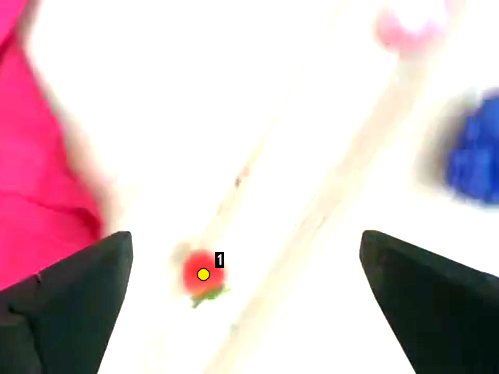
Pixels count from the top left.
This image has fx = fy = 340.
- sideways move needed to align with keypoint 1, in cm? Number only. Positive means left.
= 2.0
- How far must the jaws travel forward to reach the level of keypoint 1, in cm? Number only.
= 7.5
